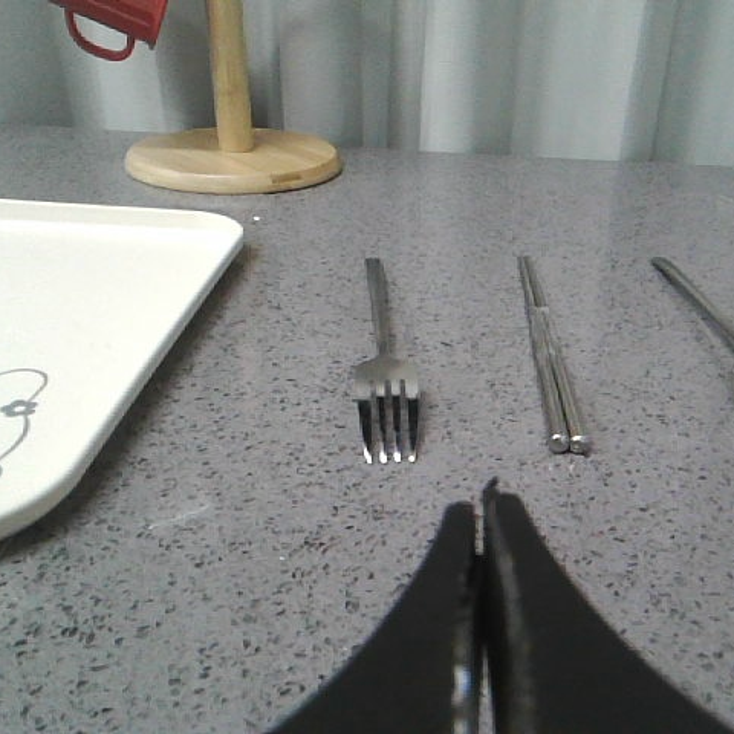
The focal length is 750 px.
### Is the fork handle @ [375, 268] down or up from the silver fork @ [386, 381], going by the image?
up

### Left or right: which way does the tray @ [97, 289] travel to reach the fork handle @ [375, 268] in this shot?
right

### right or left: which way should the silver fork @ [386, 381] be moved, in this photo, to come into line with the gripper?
right

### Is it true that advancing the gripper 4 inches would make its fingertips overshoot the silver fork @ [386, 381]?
No.

